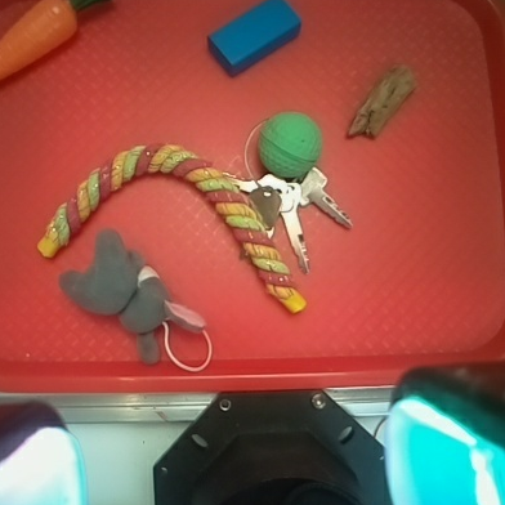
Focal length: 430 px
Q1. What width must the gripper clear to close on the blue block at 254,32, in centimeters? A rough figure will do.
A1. About 3 centimeters

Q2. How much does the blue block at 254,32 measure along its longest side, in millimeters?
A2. About 63 millimeters

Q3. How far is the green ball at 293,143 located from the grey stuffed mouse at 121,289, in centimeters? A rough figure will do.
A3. About 14 centimeters

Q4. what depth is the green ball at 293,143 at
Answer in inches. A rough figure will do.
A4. About 10 inches

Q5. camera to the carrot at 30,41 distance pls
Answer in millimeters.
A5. About 276 millimeters

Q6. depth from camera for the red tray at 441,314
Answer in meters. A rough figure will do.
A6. About 0.28 meters

